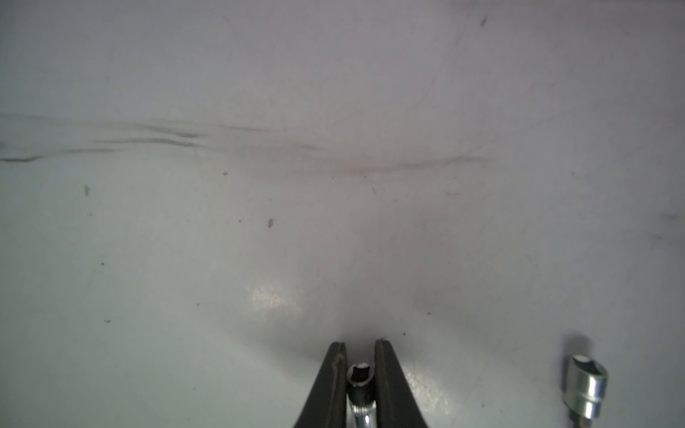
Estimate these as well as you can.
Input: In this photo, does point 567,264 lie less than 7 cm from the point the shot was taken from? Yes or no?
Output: no
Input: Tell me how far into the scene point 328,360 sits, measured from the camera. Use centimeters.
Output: ~8.1 cm
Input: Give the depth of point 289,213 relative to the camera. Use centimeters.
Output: ~8.9 cm
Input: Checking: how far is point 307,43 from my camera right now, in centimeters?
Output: ~8.1 cm
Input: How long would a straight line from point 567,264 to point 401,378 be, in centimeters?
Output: ~7.2 cm
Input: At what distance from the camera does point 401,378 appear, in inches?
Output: ~2.9 in
